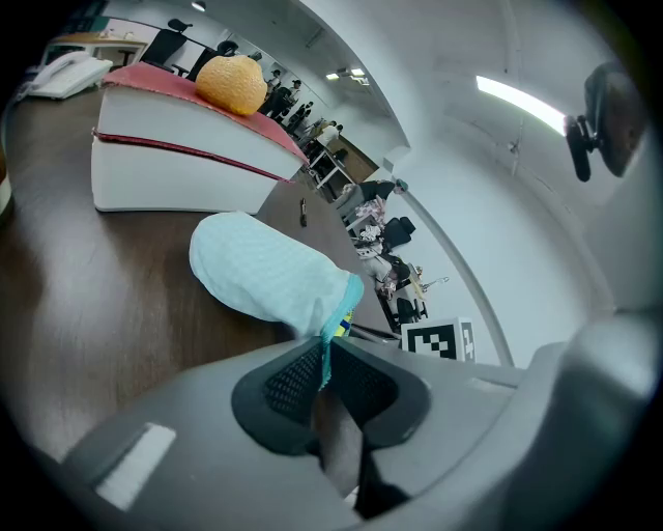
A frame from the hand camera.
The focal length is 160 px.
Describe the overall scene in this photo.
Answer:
A gripper holds a pale blue fabric item over a dark desk, next to two stacked thick books with a round orange-yellow object on top. A white telephone sits further back on the desk. Behind it is a bright room with white walls, ceiling lights, office chairs and people in the distance.
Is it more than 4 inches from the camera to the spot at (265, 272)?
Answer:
Yes
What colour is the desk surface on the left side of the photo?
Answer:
Dark brown.
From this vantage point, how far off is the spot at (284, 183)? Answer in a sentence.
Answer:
I'd estimate 18 inches.
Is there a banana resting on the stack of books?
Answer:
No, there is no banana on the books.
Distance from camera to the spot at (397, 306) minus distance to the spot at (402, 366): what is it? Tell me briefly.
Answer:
About 69 inches further away.
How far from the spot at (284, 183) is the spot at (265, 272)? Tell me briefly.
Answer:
Best guess: 17 inches.
